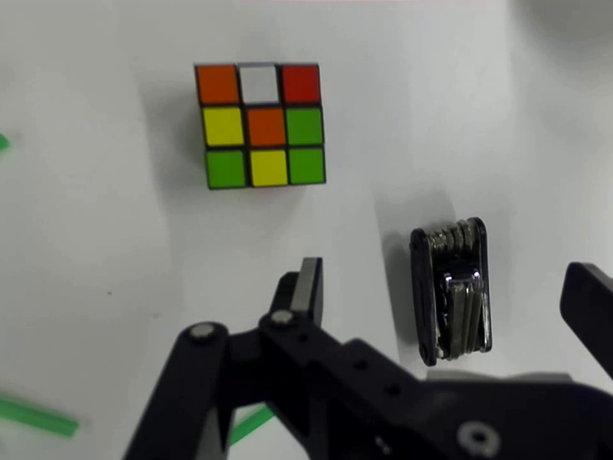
the stapler at (x=461, y=301) end-to-end length: 0.08 m
3D distance between the cube at (x=264, y=128) and the stapler at (x=461, y=301): 0.14 m
depth to the cube at (x=264, y=128): 0.19 m
